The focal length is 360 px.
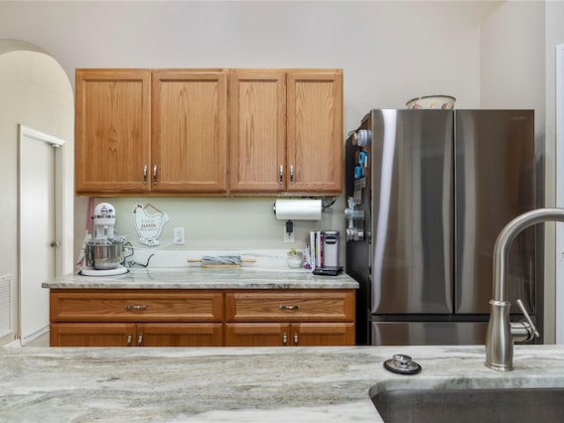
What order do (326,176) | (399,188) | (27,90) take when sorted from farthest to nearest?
(27,90) > (326,176) > (399,188)

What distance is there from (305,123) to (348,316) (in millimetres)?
1289

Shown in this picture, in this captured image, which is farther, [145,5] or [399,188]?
[145,5]

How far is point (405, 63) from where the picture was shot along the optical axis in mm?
2832

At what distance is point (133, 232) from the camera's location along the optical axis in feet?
8.93

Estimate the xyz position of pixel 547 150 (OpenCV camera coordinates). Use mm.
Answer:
(1629, -375, 2251)

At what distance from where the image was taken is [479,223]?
2090mm

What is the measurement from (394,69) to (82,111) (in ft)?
7.62

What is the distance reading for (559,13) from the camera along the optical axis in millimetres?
2173

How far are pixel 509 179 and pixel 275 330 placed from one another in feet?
5.33

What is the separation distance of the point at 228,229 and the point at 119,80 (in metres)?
1.30

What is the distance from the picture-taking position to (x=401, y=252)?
2.08 meters

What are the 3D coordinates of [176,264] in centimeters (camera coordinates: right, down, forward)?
(-82, 41, 274)

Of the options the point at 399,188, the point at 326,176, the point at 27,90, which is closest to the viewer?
the point at 399,188

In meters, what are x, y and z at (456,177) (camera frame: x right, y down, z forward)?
(1.00, -0.20, 2.09)

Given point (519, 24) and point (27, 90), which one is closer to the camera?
point (519, 24)

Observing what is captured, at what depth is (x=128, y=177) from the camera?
2416 mm

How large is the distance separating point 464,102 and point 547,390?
254 centimetres

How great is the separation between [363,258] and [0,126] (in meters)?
3.35

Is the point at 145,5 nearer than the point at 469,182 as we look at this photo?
No

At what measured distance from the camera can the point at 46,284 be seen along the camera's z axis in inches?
82.4

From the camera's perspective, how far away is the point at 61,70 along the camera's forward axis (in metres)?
3.76

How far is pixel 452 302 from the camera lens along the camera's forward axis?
2082 mm
